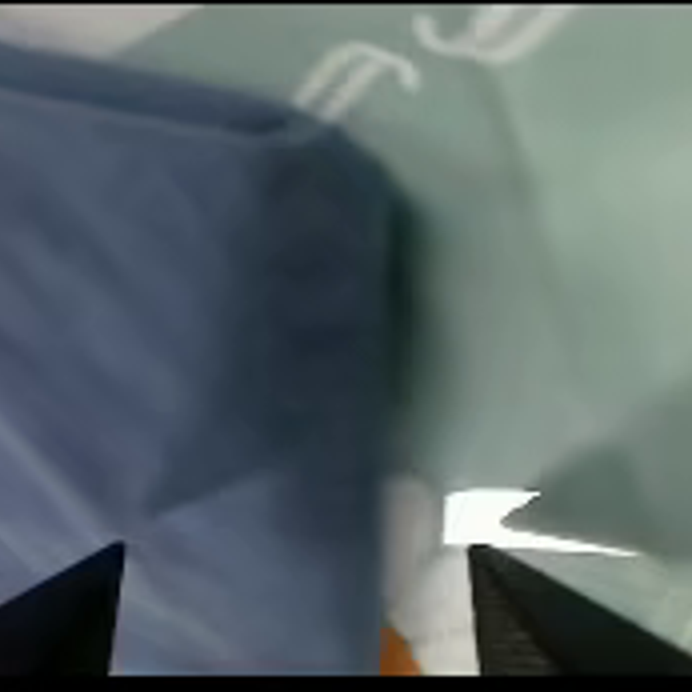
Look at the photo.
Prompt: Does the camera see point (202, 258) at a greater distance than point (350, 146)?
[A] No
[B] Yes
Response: [B]

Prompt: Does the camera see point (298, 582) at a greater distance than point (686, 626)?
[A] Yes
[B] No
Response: [A]

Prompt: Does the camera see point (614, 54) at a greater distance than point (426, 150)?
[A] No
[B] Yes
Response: [A]

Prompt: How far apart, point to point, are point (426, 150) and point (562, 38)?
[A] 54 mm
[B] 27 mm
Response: [B]

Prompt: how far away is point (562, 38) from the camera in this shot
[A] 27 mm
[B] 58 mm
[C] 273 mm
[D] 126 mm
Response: [D]

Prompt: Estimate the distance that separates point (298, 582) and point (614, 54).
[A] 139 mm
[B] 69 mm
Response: [A]

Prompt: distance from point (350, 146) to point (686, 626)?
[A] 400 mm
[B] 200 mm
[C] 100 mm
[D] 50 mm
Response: [C]

